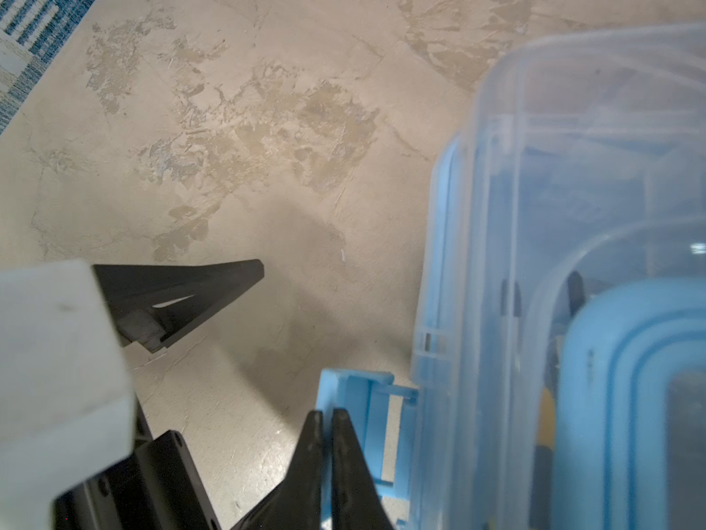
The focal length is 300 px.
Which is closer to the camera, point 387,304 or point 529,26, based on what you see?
point 387,304

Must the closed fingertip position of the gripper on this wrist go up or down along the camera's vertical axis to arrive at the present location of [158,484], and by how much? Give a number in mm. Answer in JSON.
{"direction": "down", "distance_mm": 35}

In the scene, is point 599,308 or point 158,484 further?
point 158,484

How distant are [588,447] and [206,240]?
253 millimetres

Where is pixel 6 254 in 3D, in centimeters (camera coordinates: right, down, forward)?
(-37.1, -1.1, 28.8)

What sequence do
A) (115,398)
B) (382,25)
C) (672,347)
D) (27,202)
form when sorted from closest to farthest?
(115,398)
(672,347)
(382,25)
(27,202)

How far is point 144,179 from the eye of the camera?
271mm

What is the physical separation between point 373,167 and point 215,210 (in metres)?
0.138

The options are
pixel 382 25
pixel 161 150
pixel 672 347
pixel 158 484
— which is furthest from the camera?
pixel 161 150

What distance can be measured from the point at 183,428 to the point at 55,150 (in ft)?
1.073

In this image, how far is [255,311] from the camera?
0.222 m

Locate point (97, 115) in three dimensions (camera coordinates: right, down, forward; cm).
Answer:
(-28.2, -15.5, 30.4)

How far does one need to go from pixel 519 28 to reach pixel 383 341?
0.235 meters

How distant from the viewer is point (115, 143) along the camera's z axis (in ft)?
0.948

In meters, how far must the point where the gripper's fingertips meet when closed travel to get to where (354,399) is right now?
0.028

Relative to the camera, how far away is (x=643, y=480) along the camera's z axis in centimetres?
6.6

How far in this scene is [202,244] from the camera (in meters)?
0.243

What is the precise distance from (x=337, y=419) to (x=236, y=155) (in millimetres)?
235

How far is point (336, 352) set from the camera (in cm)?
20.5

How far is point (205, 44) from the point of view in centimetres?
29.1

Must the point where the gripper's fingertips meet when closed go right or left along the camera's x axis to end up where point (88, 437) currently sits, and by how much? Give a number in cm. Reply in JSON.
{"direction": "left", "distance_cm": 3.5}

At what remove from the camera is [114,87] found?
0.307 meters

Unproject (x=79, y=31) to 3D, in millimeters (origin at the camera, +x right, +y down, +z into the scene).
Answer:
(-344, -275, 342)

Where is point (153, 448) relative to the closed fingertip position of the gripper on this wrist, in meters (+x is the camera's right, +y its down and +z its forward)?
(-0.079, 0.026, 0.031)

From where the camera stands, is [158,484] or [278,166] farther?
[278,166]

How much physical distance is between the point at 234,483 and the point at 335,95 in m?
0.284

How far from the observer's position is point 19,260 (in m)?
0.282
